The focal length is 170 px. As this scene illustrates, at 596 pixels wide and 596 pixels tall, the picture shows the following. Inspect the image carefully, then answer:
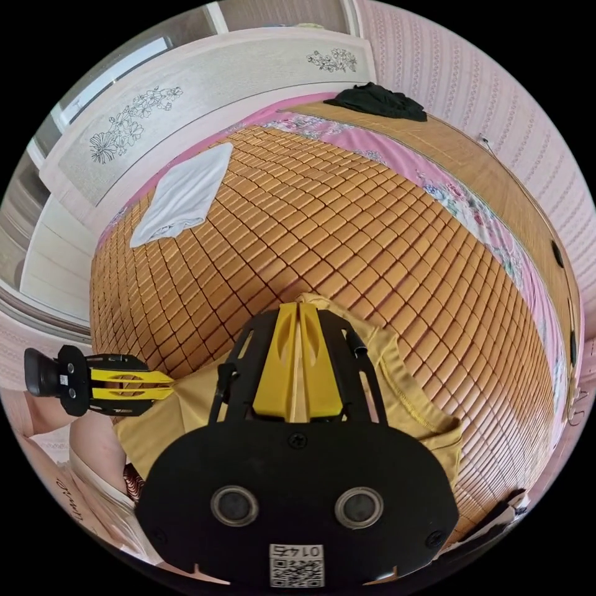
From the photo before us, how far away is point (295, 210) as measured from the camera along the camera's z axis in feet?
0.91

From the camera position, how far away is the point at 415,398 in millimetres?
166

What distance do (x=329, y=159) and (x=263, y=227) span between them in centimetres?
25.2

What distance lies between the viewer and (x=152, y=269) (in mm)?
282

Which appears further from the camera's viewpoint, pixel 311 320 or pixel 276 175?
pixel 276 175

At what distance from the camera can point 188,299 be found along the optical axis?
0.25 meters

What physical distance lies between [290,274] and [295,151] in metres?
0.37

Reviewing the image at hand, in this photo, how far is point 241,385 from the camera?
0.07m

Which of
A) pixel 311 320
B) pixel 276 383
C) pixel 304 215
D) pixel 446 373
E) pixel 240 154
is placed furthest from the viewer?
pixel 240 154

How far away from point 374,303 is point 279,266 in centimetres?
14.2

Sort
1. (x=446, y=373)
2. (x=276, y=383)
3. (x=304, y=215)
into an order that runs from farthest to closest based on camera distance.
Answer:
1. (x=304, y=215)
2. (x=446, y=373)
3. (x=276, y=383)

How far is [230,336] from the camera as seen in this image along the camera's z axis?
223 millimetres

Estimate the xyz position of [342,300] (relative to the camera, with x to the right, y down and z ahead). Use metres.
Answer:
(0.055, -0.002, 0.217)

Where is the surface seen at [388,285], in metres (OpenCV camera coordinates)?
(0.123, -0.024, 0.218)

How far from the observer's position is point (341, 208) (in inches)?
10.53

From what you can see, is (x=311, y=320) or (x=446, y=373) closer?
(x=311, y=320)

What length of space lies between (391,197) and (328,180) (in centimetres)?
12.6

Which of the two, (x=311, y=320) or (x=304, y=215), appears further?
(x=304, y=215)

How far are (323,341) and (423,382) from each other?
187 millimetres

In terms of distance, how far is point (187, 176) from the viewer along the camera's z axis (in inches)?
14.07

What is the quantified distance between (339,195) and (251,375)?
1.055ft

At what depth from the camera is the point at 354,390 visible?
63mm

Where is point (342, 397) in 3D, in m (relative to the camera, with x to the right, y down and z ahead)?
(0.017, 0.037, 0.061)
